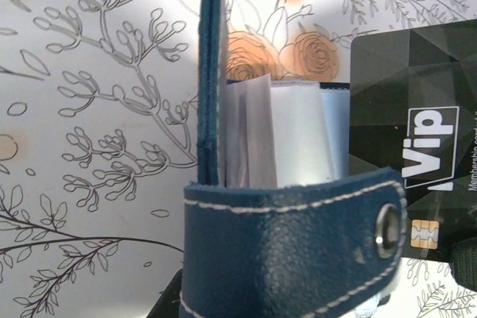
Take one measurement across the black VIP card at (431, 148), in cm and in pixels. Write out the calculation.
Actual span: about 8.5 cm
Endpoints: (431, 26), (431, 259)
Apparent span = 259 - 26 = 233 px
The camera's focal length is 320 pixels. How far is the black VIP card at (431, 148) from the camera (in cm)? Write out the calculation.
Depth = focal length * actual span / apparent span = 320 * 8.5 / 233 = 11.7 cm
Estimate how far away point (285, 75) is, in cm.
14.5
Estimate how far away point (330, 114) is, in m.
0.12
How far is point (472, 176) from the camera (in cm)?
11.0
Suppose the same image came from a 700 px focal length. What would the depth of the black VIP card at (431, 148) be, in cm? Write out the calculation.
Depth = focal length * actual span / apparent span = 700 * 8.5 / 233 = 25.5 cm
